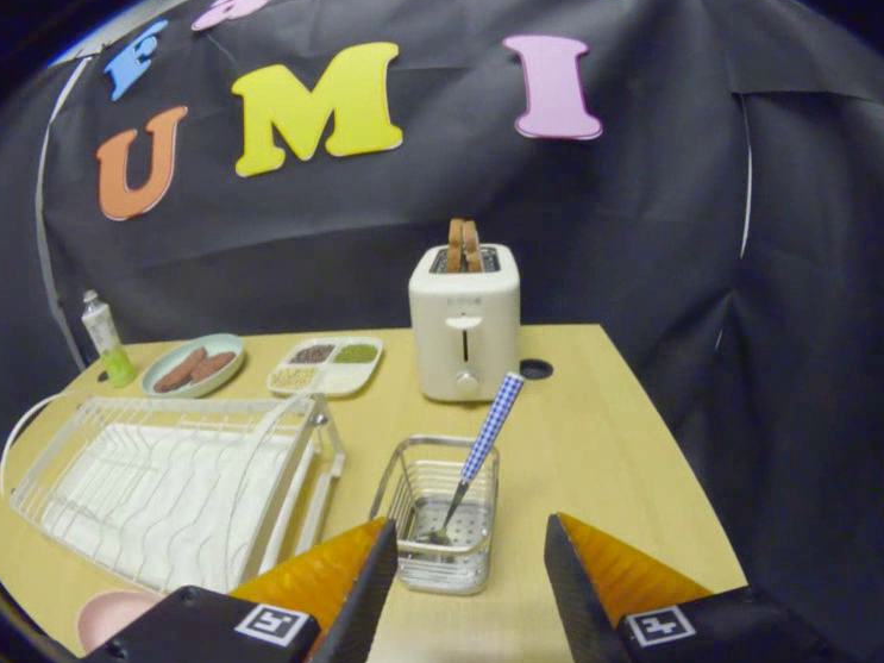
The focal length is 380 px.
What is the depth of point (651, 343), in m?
0.76
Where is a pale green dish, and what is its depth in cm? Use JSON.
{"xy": [220, 342], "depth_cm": 59.8}
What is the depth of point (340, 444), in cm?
37.2
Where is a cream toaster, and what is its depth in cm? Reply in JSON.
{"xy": [463, 302], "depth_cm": 37.5}
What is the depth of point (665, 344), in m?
0.76
